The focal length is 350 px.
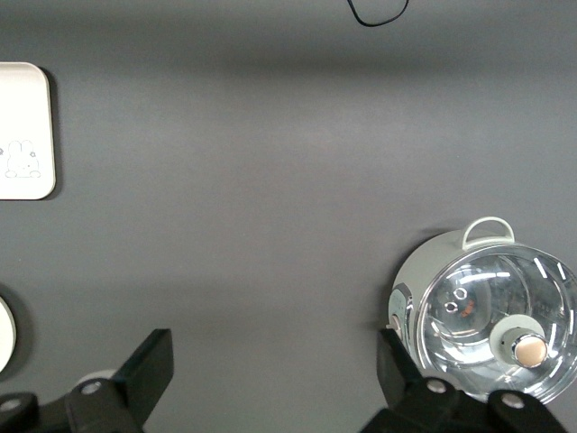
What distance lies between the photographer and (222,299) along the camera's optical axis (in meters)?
0.60

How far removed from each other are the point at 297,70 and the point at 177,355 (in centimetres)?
53.0

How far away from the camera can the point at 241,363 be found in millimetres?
617

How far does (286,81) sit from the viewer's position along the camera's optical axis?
22.28 inches

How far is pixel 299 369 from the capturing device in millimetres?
617

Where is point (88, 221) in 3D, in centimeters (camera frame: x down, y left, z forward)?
(0.6, 34.6, 59.3)

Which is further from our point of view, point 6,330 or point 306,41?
point 6,330

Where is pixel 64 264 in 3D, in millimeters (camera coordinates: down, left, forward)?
(82, 394, 601)

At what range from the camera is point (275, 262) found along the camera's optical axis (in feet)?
1.96

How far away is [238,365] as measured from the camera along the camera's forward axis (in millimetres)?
617

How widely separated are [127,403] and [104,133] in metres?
0.57

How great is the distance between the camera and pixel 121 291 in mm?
605

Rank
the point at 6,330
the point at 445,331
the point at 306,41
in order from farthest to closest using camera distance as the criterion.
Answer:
the point at 6,330, the point at 306,41, the point at 445,331

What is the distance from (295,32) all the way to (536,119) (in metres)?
0.42

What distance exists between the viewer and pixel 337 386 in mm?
620

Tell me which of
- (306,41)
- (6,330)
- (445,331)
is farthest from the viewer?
(6,330)

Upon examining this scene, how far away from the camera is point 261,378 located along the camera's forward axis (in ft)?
2.03

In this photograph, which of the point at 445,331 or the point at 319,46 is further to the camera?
the point at 319,46

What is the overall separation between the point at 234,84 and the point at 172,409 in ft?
1.91

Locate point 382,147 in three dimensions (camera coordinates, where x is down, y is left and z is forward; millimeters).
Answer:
(-116, -152, 575)

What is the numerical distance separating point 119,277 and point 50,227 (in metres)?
0.14

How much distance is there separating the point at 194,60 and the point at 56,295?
0.47 metres
